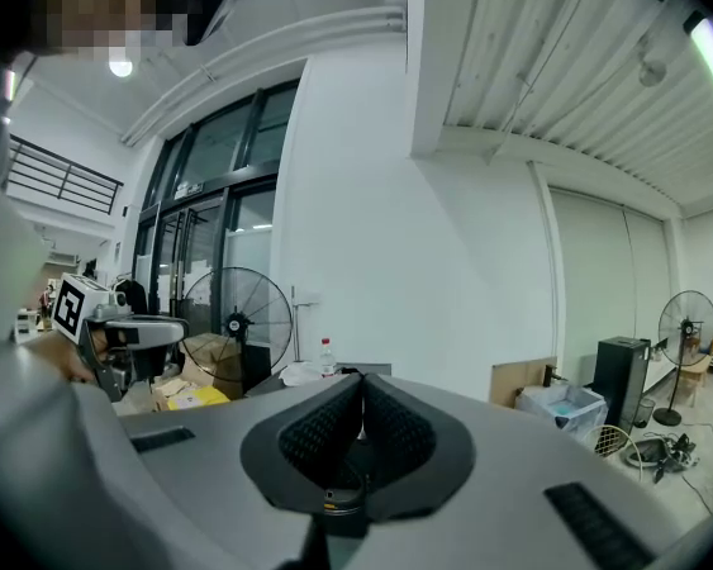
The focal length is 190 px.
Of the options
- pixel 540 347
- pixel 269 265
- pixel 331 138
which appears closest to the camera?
pixel 540 347

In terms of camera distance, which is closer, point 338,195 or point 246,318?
point 246,318

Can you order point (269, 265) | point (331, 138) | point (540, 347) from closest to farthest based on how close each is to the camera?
point (540, 347)
point (331, 138)
point (269, 265)

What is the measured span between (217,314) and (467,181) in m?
2.81

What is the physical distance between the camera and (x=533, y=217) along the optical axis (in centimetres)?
117.9

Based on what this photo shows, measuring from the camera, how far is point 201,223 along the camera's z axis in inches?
84.07

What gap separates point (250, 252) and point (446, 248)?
1.95 metres

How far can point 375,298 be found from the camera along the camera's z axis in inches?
53.08

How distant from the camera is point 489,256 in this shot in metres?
1.23

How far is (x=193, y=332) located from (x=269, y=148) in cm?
257.3

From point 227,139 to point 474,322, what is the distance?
13.016ft

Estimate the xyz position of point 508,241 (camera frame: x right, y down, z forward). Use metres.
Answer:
(1.162, -0.336, 1.210)

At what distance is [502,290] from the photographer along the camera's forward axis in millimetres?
1201

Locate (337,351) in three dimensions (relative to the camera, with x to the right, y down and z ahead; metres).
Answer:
(-0.142, 0.490, 1.371)

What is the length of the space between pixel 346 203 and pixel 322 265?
519mm

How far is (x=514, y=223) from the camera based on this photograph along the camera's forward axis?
1.21 meters

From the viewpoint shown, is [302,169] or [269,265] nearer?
[302,169]

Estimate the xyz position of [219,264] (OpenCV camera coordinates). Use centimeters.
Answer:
(-158.1, -23.8, 196.2)

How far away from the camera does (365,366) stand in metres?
1.00

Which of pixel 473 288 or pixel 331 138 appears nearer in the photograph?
pixel 473 288

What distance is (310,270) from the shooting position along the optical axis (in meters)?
1.44

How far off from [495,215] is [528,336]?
973mm

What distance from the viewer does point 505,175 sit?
48.51 inches
